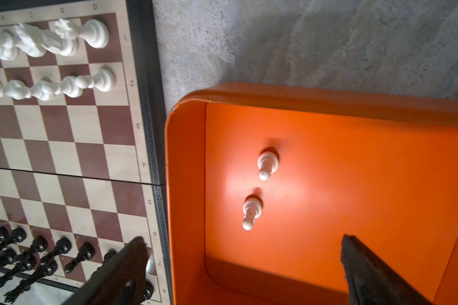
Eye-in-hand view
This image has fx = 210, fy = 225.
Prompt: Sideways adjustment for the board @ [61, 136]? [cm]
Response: 15.9 centimeters left

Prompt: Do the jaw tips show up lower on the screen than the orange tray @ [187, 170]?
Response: yes

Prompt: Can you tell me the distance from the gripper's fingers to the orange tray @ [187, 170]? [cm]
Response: 6.5 centimeters

